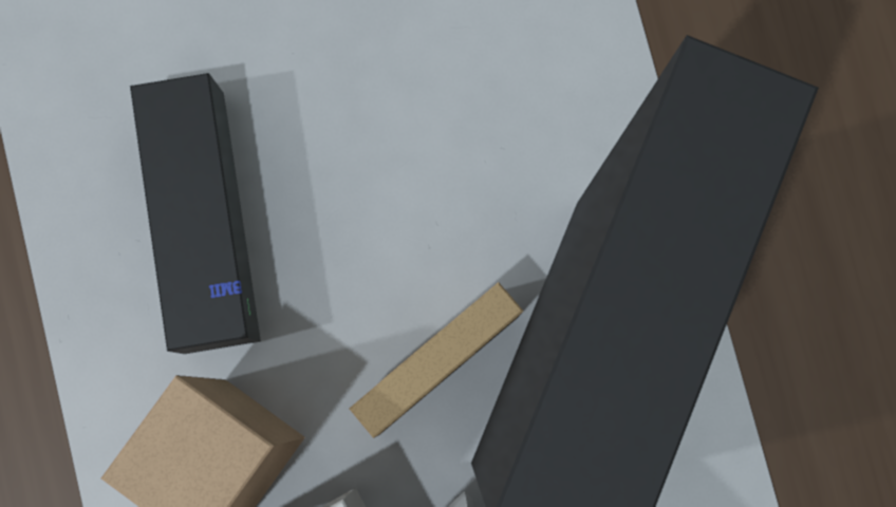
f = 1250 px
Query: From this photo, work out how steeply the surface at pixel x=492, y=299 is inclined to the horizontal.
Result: 0 deg
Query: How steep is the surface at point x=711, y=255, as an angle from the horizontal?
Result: 0 deg
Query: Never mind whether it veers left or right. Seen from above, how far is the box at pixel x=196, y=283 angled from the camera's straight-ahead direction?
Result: 9 deg
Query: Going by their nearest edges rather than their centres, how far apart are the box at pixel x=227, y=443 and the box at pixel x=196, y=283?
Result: 1.3 cm
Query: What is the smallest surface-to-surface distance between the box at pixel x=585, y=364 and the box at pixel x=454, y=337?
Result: 0.5 cm
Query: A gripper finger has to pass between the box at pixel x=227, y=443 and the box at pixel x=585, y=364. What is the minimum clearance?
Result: 6.7 cm
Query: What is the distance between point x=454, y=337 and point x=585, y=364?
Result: 19.6 cm
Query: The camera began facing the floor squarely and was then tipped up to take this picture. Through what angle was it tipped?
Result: 7 deg
